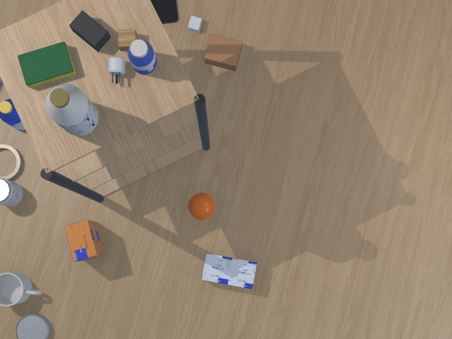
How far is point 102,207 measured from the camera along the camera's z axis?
2.22 metres

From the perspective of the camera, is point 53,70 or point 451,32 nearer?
point 53,70

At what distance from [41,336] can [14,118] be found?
56.2 cm

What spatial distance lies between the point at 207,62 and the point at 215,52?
5.1 cm

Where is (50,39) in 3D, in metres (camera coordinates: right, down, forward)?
(-0.328, -0.242, 1.570)

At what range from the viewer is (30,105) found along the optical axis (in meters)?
1.56

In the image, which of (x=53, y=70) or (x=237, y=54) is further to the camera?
(x=237, y=54)

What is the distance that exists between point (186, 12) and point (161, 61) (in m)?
0.74

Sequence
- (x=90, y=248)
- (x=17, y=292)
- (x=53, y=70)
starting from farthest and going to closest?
(x=17, y=292) > (x=90, y=248) > (x=53, y=70)

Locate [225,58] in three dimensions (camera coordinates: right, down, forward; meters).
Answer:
(-0.001, -0.292, 2.204)

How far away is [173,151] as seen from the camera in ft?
7.31

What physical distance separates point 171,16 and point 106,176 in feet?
1.73

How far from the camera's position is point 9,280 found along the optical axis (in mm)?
2198

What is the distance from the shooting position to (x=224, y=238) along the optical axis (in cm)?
221.6

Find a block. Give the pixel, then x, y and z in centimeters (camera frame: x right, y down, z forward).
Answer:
[195,24], at (-8.2, -38.7, 223.8)

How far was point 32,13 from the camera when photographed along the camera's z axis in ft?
7.46

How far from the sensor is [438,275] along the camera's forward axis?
7.249ft

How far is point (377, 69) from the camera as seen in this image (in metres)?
2.26
